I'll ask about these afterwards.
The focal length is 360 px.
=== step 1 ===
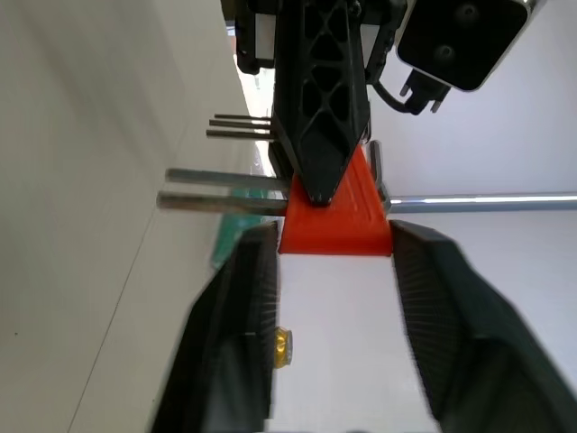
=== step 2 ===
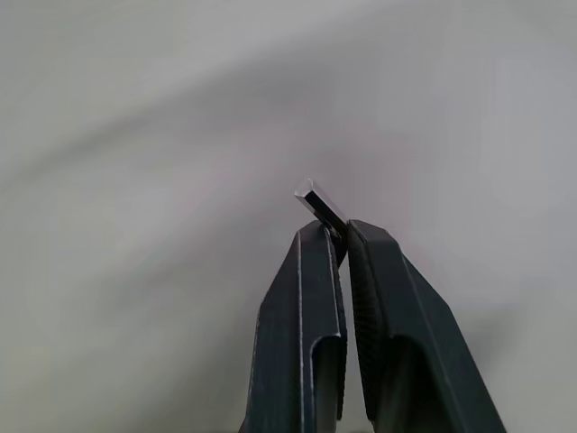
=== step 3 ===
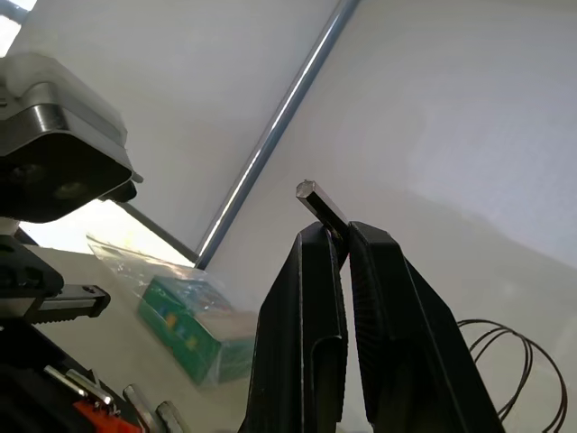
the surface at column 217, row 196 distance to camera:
89.9 cm
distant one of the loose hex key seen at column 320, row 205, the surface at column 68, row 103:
The surface at column 68, row 103
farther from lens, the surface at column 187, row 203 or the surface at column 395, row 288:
The surface at column 187, row 203
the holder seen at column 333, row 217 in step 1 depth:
9.9 cm
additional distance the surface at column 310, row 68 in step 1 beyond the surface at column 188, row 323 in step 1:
3.3 cm
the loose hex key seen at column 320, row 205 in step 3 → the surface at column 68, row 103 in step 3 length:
9.3 cm
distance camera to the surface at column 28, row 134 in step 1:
23.8 cm
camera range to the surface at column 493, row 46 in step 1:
13.9 cm
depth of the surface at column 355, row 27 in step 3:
85.6 cm
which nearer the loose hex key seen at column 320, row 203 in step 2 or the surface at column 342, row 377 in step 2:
The surface at column 342, row 377 in step 2
